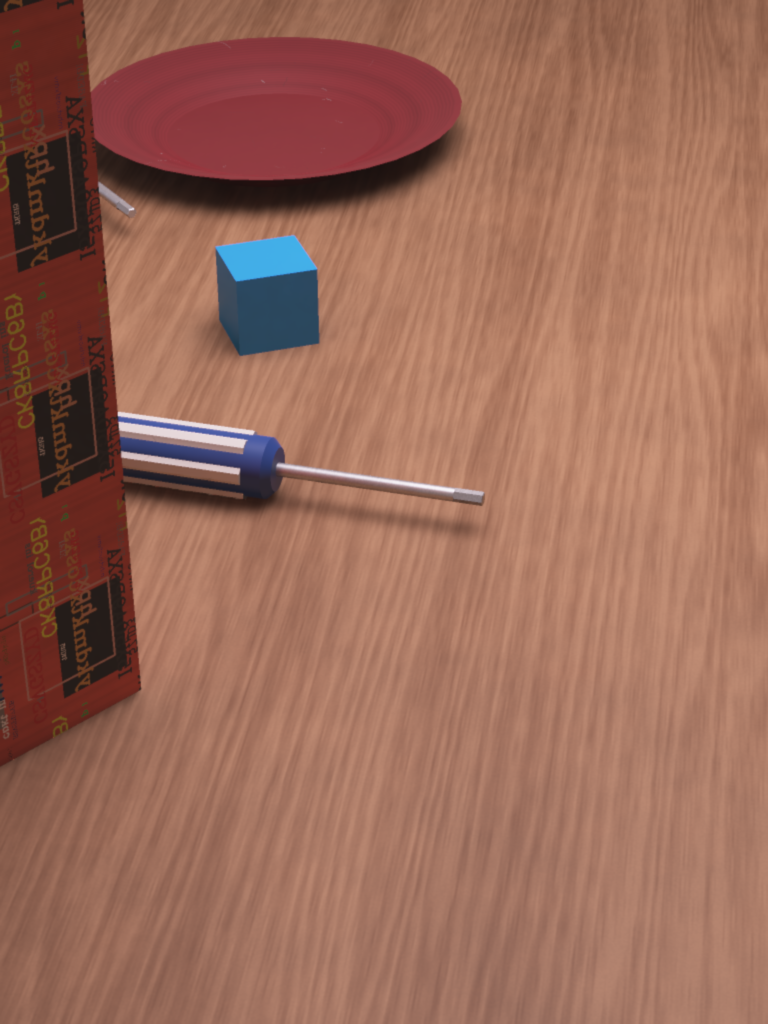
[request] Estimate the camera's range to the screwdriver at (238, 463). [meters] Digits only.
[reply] 0.745
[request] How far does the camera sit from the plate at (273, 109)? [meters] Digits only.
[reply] 1.048
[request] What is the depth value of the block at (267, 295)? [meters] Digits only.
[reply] 0.837
